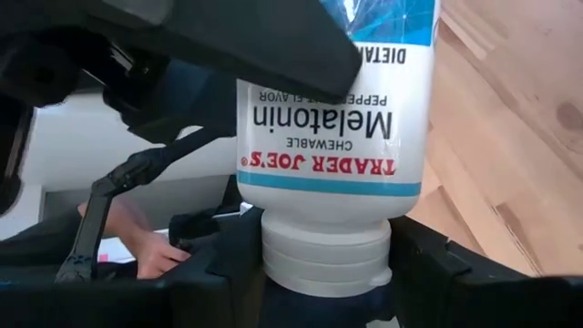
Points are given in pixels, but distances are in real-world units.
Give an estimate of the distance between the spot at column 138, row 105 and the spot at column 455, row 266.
12.7 cm

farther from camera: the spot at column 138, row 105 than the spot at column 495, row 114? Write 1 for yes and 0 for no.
0

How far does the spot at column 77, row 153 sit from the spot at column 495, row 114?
280.8 cm

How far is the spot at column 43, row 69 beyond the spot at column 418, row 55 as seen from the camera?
2.8 cm

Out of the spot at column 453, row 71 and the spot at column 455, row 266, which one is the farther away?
the spot at column 453, row 71

